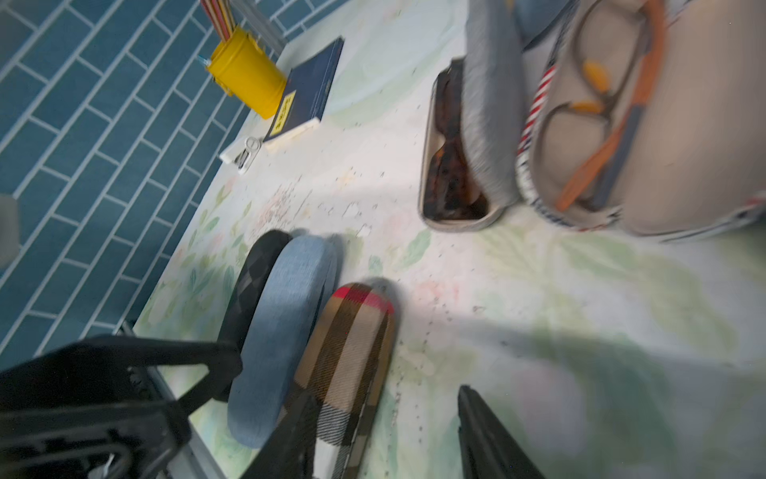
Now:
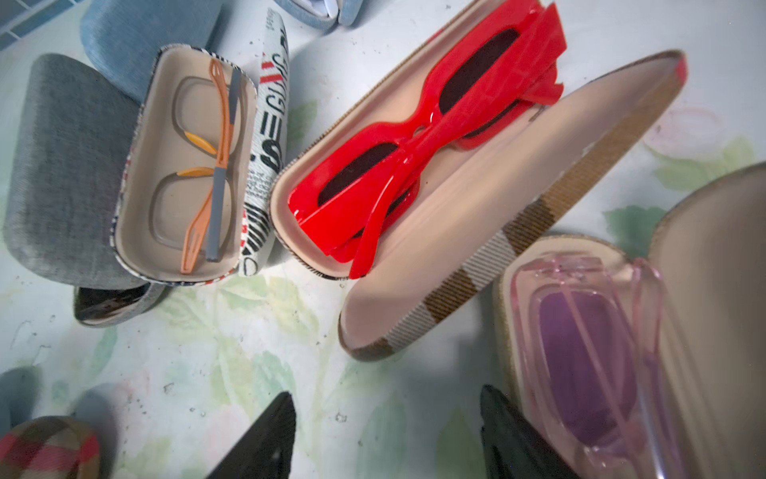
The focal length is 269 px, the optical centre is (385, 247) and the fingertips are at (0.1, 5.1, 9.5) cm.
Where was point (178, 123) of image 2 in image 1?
[579, 50]
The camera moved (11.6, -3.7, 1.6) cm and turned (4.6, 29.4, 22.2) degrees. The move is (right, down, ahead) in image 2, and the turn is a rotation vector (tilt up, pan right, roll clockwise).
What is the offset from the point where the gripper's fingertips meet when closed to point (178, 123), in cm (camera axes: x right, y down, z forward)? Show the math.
Match in image 1: (579, 50)
Lens distortion: small
With the camera's turn undone = (579, 50) rotated by (-4.6, -29.4, -22.2) degrees = (348, 80)
Shift in x = 348 - 178 = 170 px
Pixels from centre = 348 - 385 = -37 px
Depth = (focal length · move right - pixels from centre · move ahead) / shift = (269 · 11.6 - (-37) · 1.6) / 170 = (3120.4 - (-59.2)) / 170 = 3179.6 / 170 = 18.7 cm
Right of the camera ≈ -14.5 cm
Down from the camera ≈ -8.0 cm
Offset = (right, down, depth) - fingertips = (-14.5, -8.0, 18.7) - (0.1, 5.1, 9.5) = (-14.6, -13.1, 9.2) cm
If I closed now, would that point be between the fingertips? no
